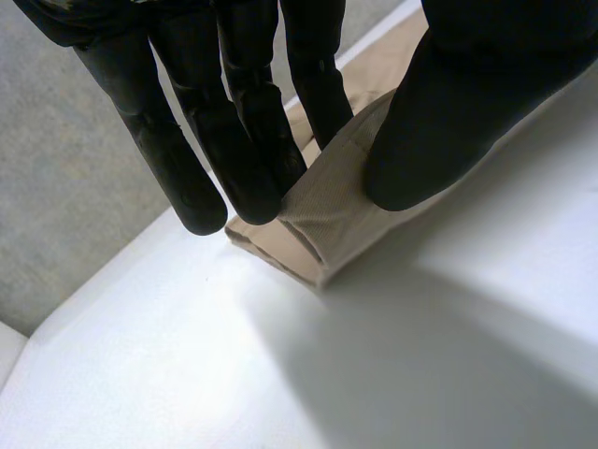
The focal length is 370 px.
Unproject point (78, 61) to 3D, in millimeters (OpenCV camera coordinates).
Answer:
(-343, -257, 562)

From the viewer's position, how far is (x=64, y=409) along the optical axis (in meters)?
0.312

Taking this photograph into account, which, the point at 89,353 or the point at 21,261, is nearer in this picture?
the point at 89,353

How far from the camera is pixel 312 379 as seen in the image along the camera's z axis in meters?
0.172

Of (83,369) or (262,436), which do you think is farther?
(83,369)

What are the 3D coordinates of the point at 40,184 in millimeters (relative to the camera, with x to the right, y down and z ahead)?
(-414, -68, 581)

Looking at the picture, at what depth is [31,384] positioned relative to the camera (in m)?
0.414

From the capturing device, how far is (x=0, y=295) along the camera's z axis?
596 millimetres

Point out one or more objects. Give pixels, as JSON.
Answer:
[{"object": "shorts", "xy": [322, 220]}]

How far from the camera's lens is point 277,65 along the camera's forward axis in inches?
26.93

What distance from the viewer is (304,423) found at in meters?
0.156

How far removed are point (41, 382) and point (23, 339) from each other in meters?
0.255

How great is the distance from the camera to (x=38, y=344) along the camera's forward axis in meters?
0.527

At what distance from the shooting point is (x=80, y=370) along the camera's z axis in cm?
35.0

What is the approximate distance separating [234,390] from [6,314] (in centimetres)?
61.1

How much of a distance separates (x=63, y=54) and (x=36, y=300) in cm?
40.3

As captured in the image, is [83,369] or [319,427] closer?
[319,427]

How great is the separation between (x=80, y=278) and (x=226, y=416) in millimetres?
570
